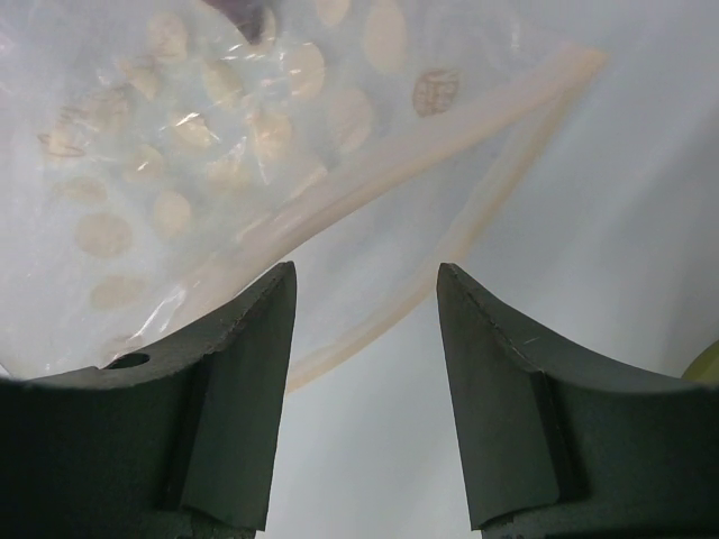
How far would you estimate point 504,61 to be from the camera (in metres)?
0.229

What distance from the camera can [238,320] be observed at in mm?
98

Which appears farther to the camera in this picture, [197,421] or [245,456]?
[245,456]

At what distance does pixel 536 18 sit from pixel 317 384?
242mm

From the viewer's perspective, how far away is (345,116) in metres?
0.250

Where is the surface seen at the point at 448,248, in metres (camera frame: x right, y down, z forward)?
(0.056, -0.006, 0.241)

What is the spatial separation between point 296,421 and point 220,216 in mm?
139

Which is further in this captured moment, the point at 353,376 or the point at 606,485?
the point at 353,376

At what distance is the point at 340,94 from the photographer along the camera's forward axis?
9.76 inches

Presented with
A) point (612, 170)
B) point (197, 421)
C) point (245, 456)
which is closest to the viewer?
point (197, 421)

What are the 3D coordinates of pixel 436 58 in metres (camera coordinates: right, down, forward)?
(0.048, -0.112, 0.234)

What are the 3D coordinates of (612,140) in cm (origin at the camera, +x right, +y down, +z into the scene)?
(14.0, -6.3, 21.9)

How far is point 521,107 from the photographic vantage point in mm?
228

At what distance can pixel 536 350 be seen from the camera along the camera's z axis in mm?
77

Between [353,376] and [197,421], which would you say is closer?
[197,421]

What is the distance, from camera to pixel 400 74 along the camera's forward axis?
0.239 meters

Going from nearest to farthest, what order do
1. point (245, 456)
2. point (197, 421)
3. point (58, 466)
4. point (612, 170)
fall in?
point (58, 466) → point (197, 421) → point (245, 456) → point (612, 170)

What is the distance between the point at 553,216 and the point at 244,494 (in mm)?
204

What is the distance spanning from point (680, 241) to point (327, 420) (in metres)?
0.220

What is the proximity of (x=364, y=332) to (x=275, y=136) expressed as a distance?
0.436 feet

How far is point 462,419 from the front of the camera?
0.109 meters

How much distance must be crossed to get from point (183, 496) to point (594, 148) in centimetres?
24.2

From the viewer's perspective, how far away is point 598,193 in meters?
0.221
